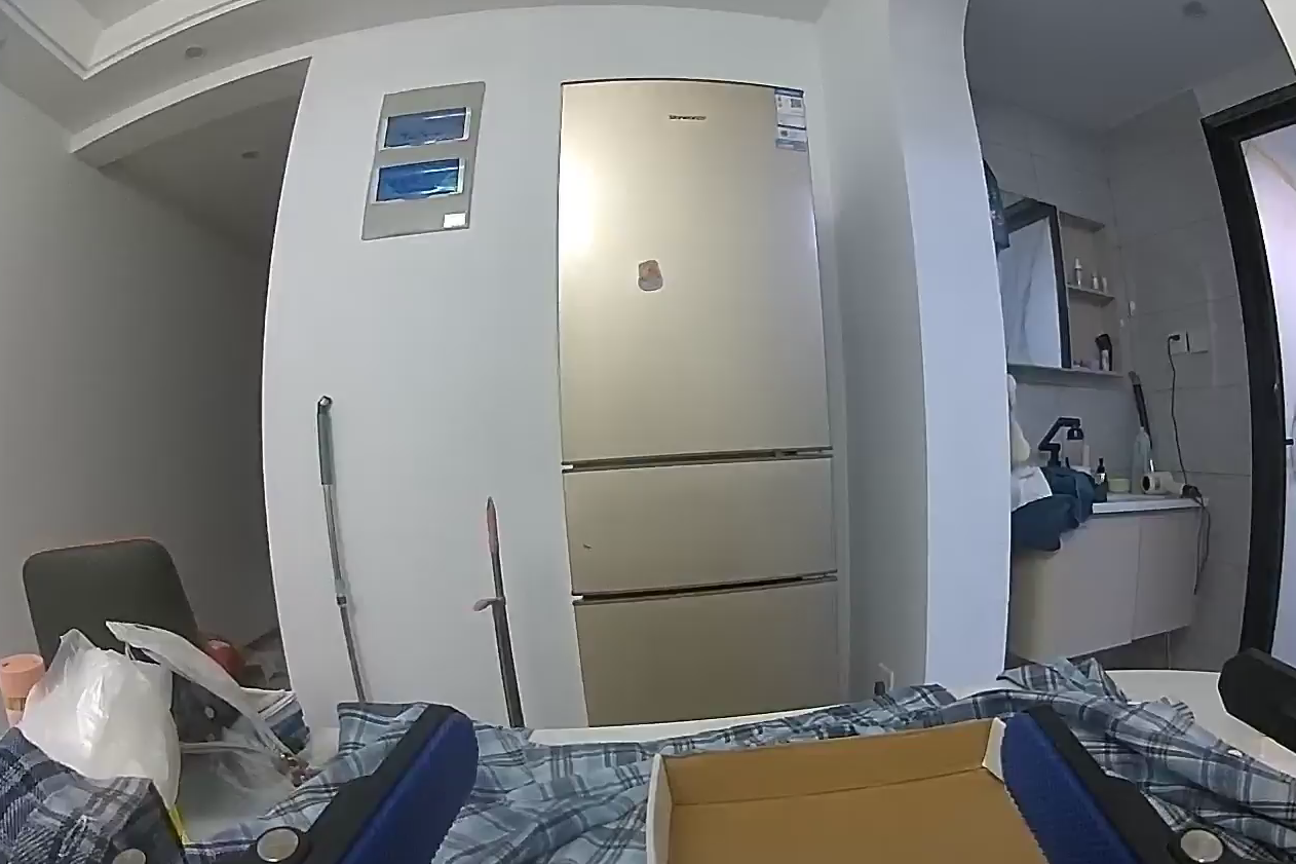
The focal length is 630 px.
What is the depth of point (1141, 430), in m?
1.958
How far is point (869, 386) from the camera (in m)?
1.644
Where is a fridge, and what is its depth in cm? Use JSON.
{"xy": [692, 353], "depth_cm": 117.4}
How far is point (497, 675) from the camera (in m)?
1.636
